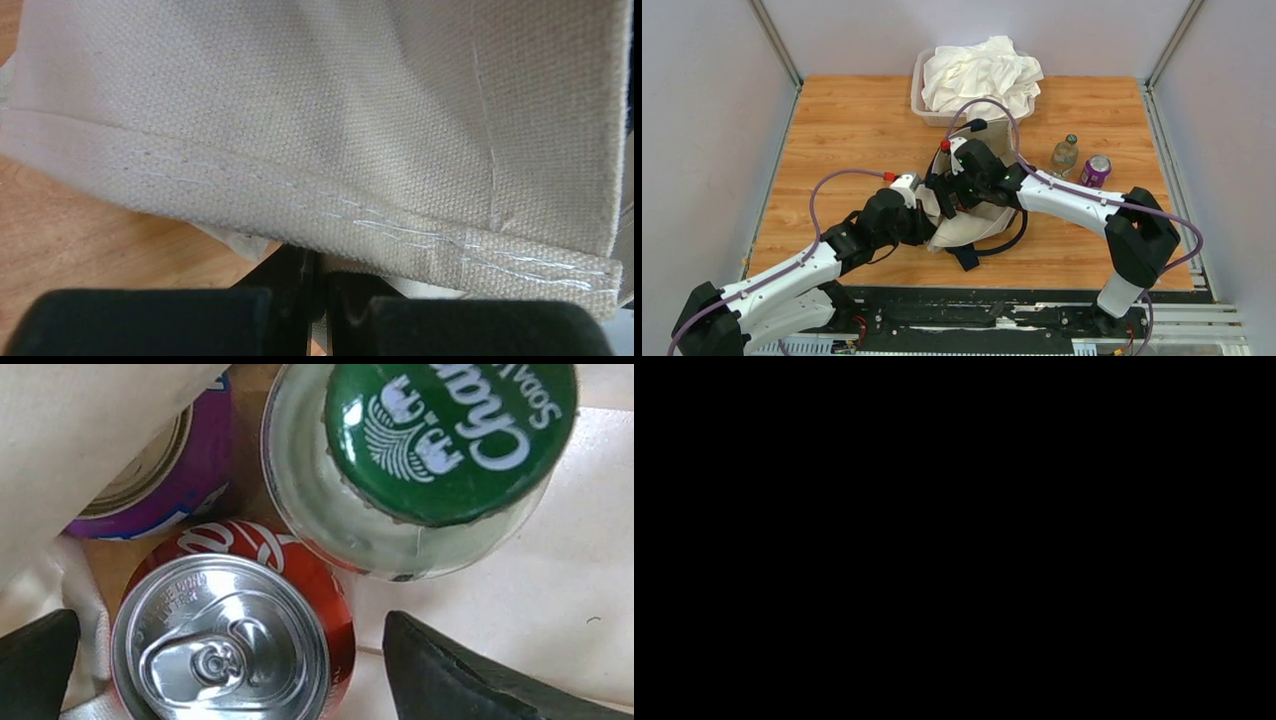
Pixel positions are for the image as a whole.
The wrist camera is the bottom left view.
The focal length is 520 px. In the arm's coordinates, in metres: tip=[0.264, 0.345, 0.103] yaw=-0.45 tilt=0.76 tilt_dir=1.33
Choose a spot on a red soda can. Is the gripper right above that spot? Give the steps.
Red soda can: pixel (231, 663)
Going straight down, the gripper lands at: (228, 624)
Offset right in the image ≈ 0.007 m
Offset up in the image ≈ -0.003 m
Image right, in the arm's axes = (cos(yaw), sin(yaw)) = (cos(-0.45), sin(-0.45)) = (0.900, -0.435)
Image up, in the arm's axes = (-sin(yaw), cos(yaw)) = (0.435, 0.900)
Move = offset right * image right + offset up * image up = 0.007 * (0.900, -0.435) + (-0.003) * (0.435, 0.900) = (0.005, -0.006) m
Goal = tip + move = (0.264, 0.345) + (0.005, -0.006) = (0.269, 0.339) m
Distance to move = sqrt(0.005^2 + (-0.006)^2) = 0.008 m
Lined up (within 0.02 m)? 0.008 < 0.02, so yes
